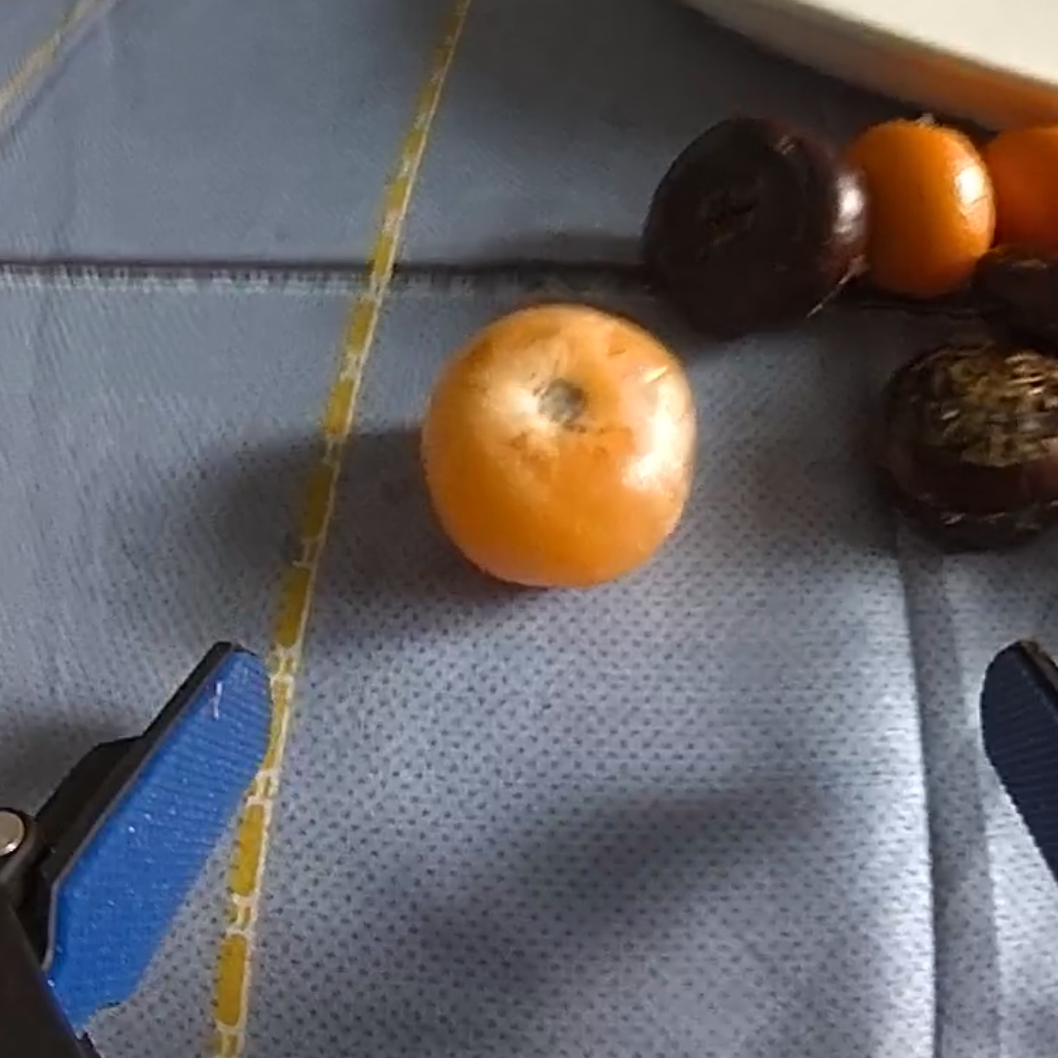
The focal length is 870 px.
Question: How far should the jaws open to grab the lone tangerine (centimeters)? Tell me briefly.
Answer: Somewhere near 4.0 centimeters.

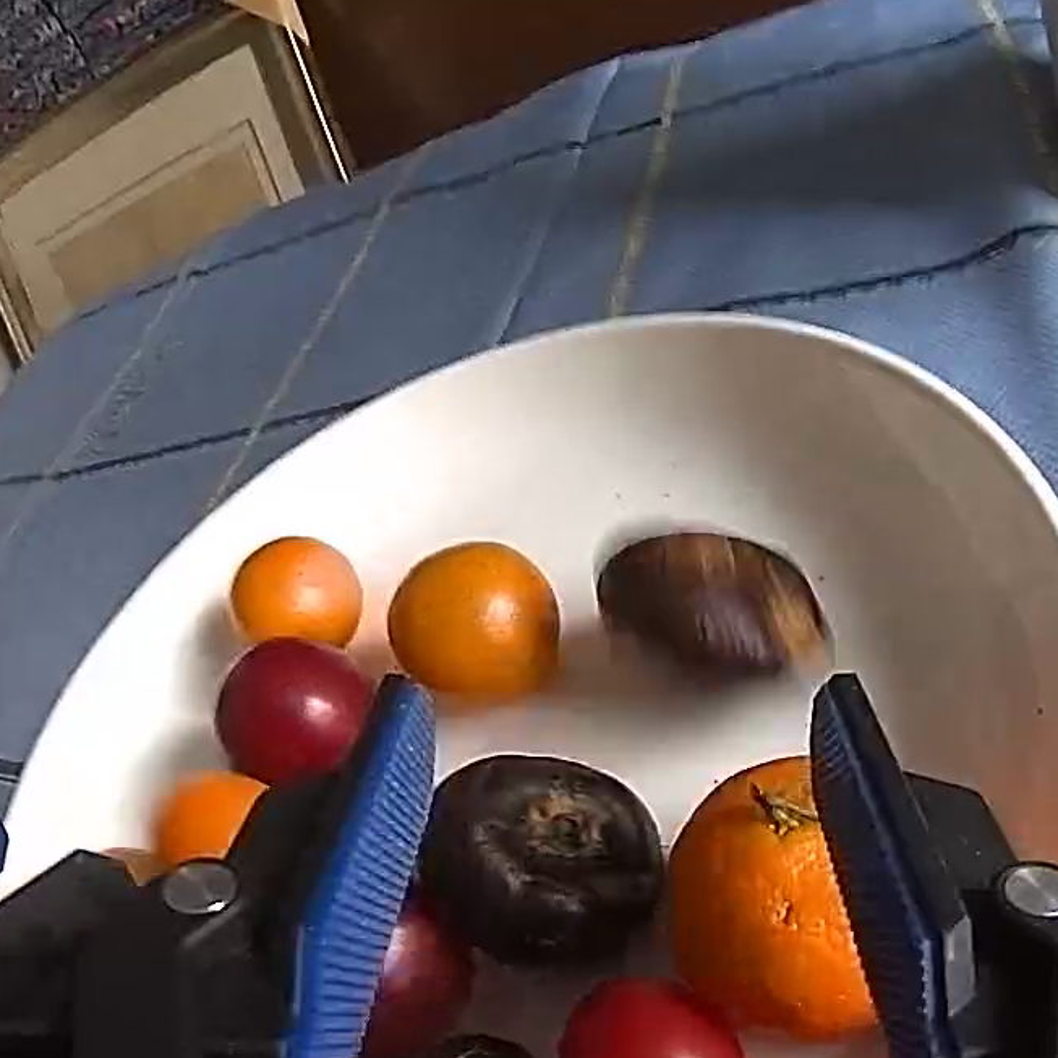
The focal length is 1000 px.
Question: How far should the jaws open to grab the brown oval fruit @ (708, 600) (centimeters)? Tell me briefly.
Answer: Somewhere near 2.9 centimeters.

